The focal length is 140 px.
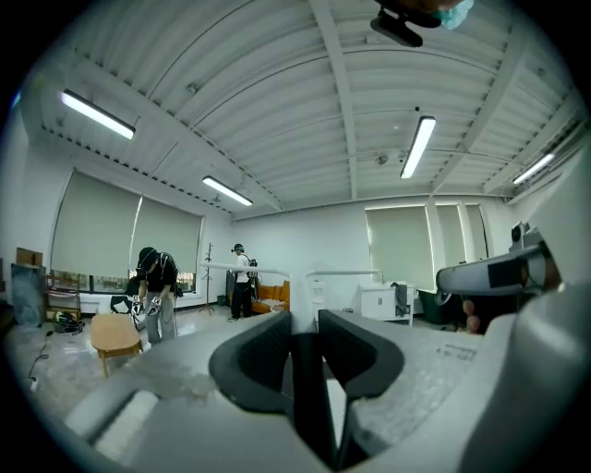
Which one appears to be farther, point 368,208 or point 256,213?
point 256,213

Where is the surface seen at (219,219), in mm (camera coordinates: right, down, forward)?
(-2374, -592, 3790)

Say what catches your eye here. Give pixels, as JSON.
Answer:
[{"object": "blade bar", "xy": [245, 269]}, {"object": "handle", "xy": [310, 397]}]

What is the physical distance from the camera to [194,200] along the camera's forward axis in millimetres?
3028

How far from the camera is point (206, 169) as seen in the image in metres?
2.06

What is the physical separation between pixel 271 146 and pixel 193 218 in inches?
114.16

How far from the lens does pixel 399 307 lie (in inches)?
75.65

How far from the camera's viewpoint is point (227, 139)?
1.50 metres

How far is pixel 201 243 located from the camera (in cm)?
326.2

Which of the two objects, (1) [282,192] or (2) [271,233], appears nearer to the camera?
(1) [282,192]

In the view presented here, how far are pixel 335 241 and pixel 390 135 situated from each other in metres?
2.22

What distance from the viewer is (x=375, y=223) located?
9.304 ft

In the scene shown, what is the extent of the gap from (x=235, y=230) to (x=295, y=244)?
7.034ft

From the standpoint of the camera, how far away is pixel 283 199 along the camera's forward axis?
334.9 cm

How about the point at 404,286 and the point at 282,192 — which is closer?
the point at 404,286

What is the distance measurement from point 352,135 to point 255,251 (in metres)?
3.39

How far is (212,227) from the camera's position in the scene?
3.60 metres

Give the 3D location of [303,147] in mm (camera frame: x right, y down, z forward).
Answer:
(61, -1294, 1744)
